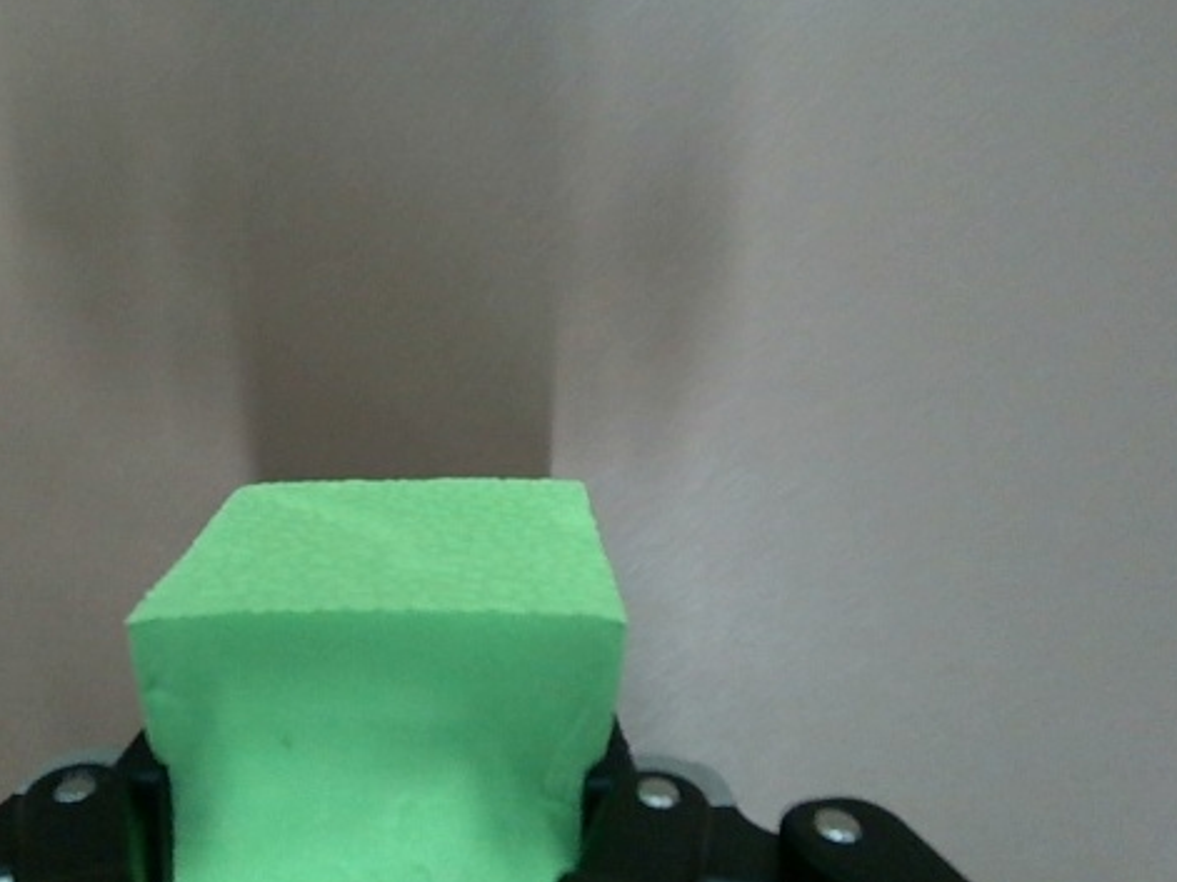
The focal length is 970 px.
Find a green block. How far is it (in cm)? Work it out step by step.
Location: (381, 660)
Edges: (146, 719), (610, 719)
Size in pixels = 610 - 146 = 464 px
Real size ≈ 5.6 cm
Depth = focal length * real size / size in pixels = 970 * 5.6 / 464 = 11.7 cm
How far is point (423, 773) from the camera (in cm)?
11.5
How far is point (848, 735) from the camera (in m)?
0.210
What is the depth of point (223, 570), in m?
0.125
